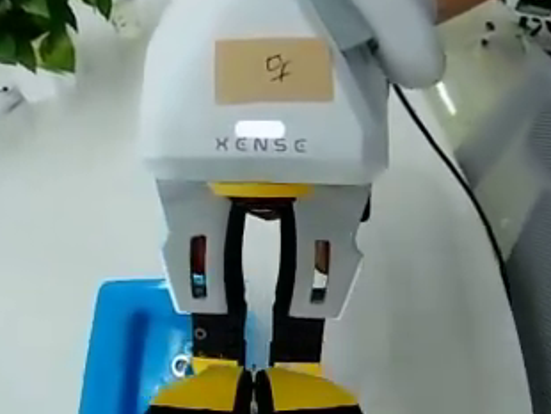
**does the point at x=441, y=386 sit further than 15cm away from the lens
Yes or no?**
Yes

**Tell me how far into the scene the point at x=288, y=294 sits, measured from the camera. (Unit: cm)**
15.2

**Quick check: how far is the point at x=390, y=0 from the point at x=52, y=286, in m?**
0.395

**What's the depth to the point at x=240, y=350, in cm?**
15.4

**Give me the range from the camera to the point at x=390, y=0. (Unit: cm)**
7.3

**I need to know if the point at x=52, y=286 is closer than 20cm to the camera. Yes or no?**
No

